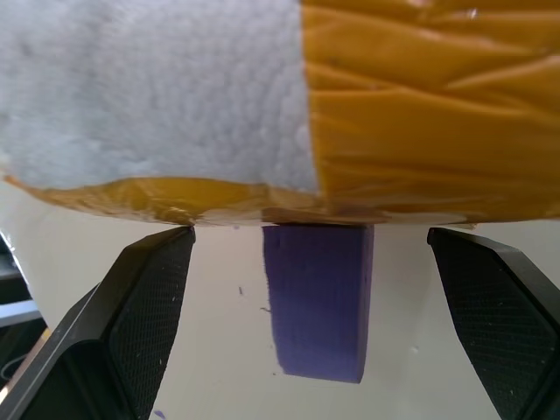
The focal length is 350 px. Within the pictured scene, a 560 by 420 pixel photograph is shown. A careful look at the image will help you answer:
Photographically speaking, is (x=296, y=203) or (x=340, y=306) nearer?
(x=296, y=203)

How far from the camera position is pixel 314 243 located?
9.0cm

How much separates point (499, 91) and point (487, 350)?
58mm

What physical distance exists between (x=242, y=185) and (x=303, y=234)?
35mm

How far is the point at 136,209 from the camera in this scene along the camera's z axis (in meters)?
0.07

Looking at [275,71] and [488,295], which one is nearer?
[275,71]

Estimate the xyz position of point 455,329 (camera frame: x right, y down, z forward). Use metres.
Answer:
(0.045, 0.030, 0.088)

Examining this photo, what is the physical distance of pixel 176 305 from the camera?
86 mm

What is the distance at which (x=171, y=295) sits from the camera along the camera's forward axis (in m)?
0.08

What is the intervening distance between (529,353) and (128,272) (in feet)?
0.26

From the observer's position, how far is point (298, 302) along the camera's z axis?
0.316ft

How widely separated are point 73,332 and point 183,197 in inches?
1.16

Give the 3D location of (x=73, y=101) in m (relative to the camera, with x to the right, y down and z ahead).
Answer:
(-0.033, -0.018, 0.055)

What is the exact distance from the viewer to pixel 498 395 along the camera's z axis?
7.0 cm

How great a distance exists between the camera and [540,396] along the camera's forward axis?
60 millimetres

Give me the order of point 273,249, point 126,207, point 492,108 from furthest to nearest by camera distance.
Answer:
1. point 273,249
2. point 126,207
3. point 492,108

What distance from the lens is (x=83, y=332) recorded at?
2.26 inches

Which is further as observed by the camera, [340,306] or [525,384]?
[340,306]

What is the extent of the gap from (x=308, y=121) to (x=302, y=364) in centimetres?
8.5

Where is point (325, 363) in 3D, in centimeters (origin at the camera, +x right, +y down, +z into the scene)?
(1.4, 4.6, 10.5)

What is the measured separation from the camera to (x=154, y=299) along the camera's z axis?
7.3 centimetres

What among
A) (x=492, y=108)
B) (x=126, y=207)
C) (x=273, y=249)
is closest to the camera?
(x=492, y=108)
